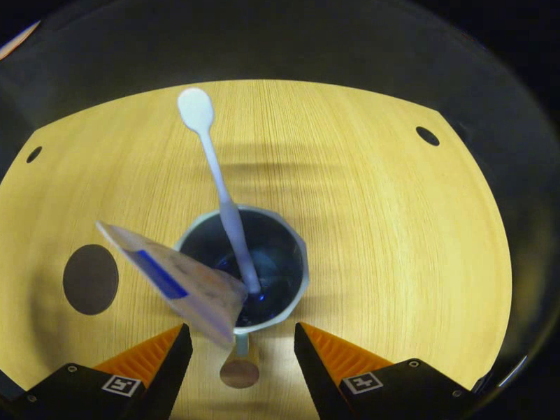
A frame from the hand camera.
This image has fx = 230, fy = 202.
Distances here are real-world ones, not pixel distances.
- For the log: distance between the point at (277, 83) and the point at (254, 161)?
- 23.8 cm.
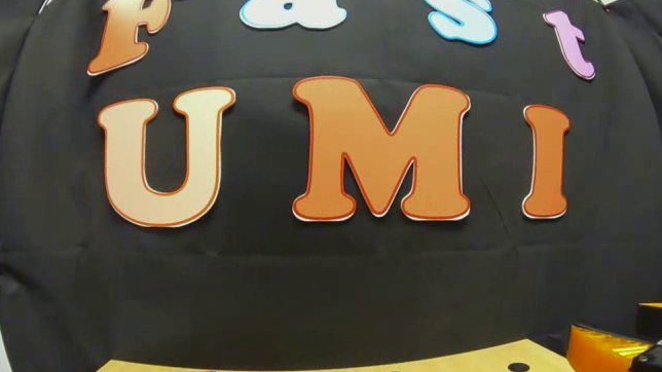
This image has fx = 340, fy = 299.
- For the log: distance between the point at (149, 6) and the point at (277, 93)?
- 55.9 cm.
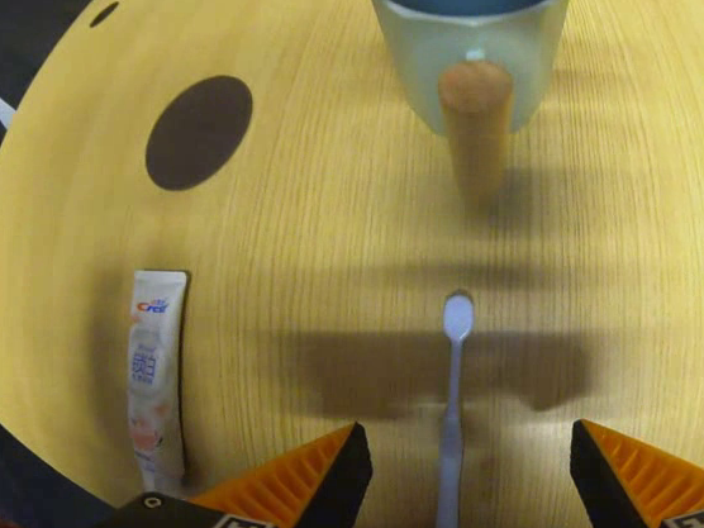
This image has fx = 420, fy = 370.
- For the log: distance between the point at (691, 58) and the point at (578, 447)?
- 27.5 cm.
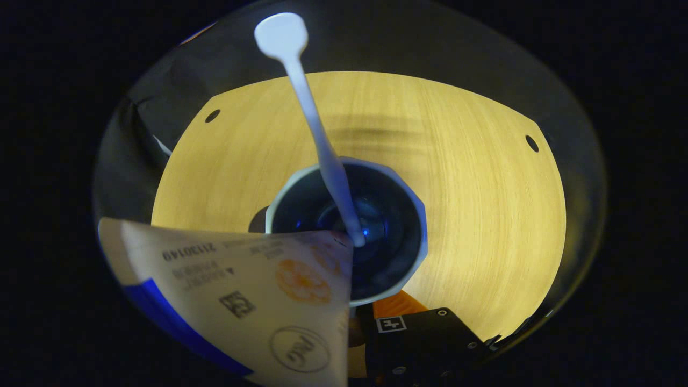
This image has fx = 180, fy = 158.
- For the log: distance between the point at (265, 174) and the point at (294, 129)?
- 9.2 cm.
